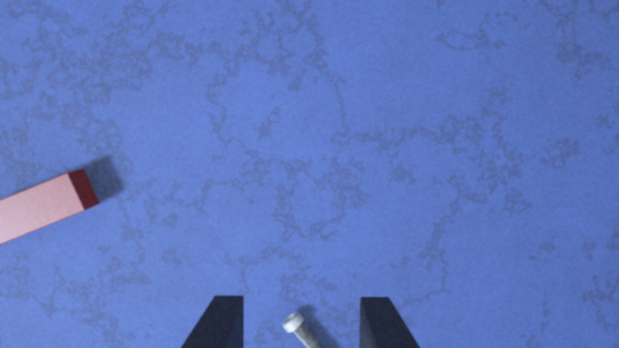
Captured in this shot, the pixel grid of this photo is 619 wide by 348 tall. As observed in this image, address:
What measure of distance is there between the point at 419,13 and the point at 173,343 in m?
0.302

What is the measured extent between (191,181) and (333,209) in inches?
4.15

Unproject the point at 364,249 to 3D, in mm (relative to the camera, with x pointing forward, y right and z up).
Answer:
(376, 40, -56)

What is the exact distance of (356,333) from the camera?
0.384 m

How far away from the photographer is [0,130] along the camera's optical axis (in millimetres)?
367

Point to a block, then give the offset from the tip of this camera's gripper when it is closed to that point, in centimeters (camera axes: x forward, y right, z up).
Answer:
(45, 204), offset (22.5, -17.8, 1.7)

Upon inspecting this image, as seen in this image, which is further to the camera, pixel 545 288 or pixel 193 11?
pixel 545 288

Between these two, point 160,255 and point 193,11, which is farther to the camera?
point 160,255

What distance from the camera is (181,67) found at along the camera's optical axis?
0.360m

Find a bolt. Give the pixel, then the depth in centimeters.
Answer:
[300,330], 37.3 centimeters

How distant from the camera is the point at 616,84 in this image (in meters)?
0.358

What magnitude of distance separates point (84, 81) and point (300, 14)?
0.525 feet

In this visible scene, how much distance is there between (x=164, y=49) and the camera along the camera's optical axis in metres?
0.359

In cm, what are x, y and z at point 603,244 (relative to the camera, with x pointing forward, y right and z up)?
(37.3, 21.5, -5.1)

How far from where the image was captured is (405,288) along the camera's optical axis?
14.94 inches

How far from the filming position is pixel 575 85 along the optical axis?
1.176ft

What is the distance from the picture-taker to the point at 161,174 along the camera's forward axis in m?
0.370

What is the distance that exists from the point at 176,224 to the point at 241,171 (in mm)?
63
